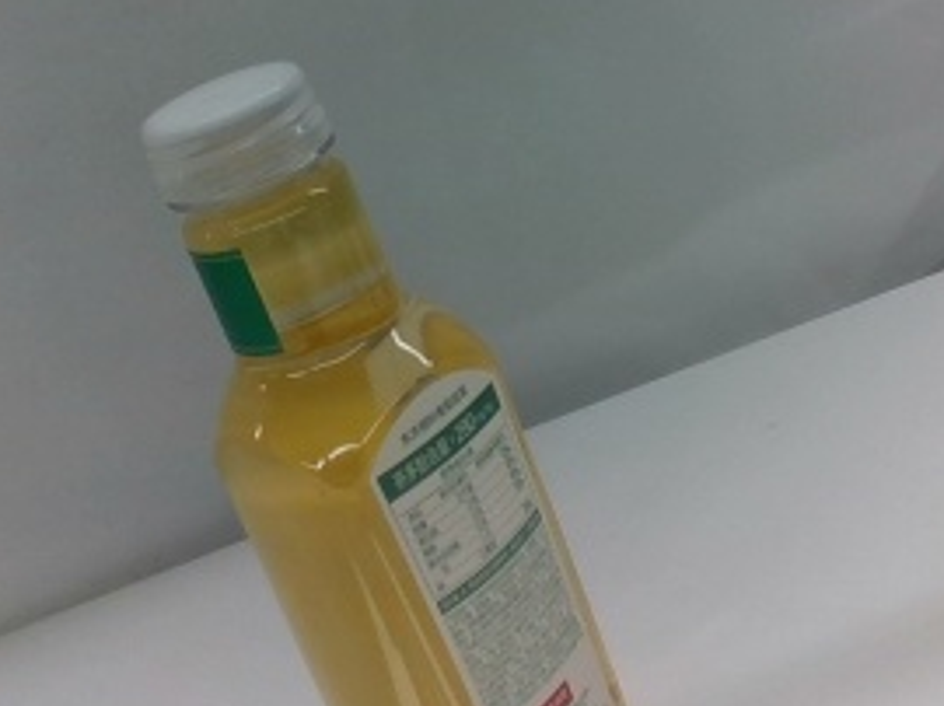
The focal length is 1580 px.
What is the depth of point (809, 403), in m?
0.545
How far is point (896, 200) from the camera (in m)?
0.638
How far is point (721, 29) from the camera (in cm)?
60.3
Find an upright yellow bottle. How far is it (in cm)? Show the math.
Pixel: (396, 515)
Endpoints: (235, 502), (507, 393)
Span in pixels = √((507 - 235)² + (502 - 393)²) = 293 px
Physical span ≈ 6.7 cm
Distance = focal length × physical span / span in pixels = 1580 × 6.7 / 293 = 36.1 cm
